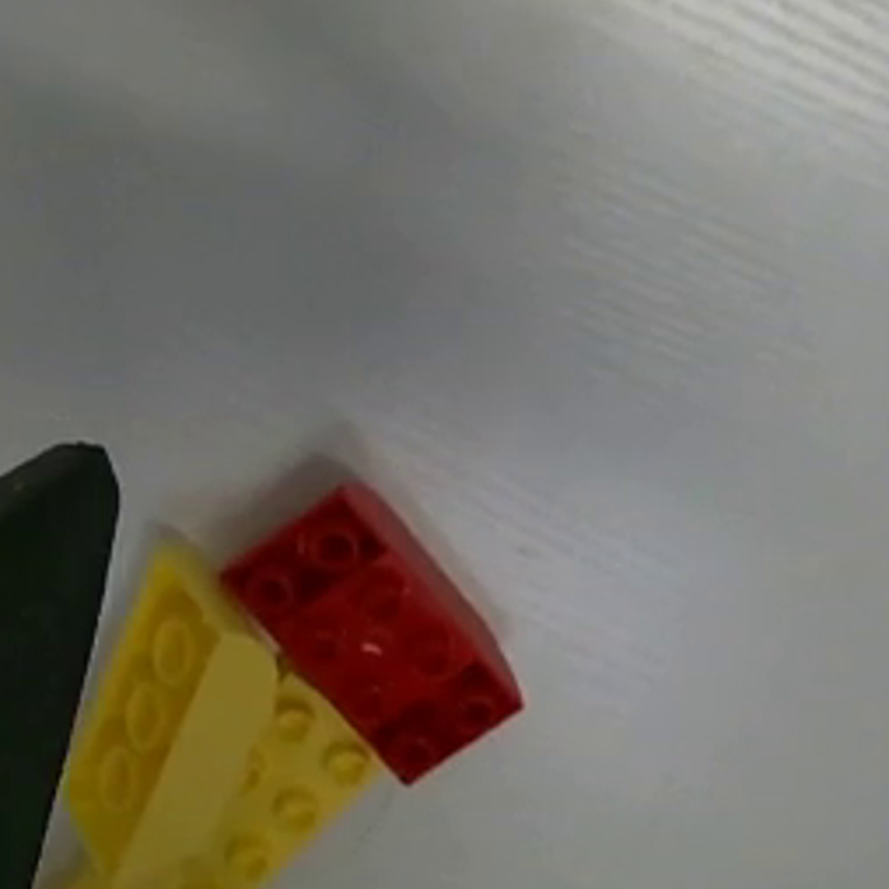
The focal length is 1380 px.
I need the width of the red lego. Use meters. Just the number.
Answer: 0.034
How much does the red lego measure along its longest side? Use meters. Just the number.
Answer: 0.059
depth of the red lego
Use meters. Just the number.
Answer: 0.275
